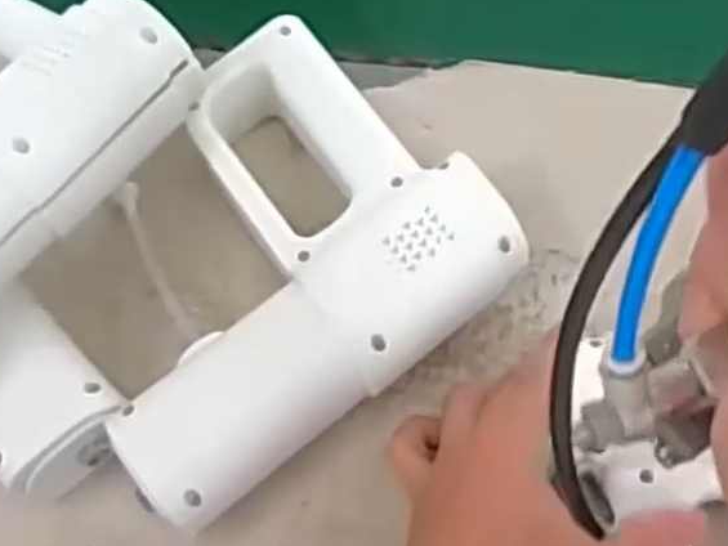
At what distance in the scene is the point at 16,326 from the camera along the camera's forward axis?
1.497ft

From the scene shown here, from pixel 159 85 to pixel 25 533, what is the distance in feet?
0.72

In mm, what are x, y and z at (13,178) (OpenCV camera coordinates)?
(-147, -40, 422)

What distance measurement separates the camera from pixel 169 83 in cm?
45.9

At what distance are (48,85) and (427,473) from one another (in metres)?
0.24

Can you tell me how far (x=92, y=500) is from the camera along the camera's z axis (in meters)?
0.47

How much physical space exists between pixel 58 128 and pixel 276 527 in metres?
0.21

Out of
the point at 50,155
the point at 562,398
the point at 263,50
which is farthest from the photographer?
the point at 263,50

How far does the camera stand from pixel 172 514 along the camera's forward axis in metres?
0.43

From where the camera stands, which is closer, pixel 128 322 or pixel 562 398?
pixel 562 398

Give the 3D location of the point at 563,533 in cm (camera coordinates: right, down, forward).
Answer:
(8.3, 10.8, 40.2)

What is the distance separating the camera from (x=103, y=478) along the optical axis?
0.47m

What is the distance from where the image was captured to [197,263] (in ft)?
1.74

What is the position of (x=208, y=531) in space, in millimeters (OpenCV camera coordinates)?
(-73, 121, 463)

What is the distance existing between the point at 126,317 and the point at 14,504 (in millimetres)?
106

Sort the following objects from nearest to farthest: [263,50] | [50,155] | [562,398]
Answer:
1. [562,398]
2. [50,155]
3. [263,50]

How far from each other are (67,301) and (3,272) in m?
0.08

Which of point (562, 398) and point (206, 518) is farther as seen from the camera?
point (206, 518)

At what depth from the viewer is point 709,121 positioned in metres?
0.13

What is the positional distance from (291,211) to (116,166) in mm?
97

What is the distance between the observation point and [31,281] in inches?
20.25

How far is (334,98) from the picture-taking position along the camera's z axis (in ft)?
1.63

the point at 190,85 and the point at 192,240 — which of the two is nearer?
the point at 190,85
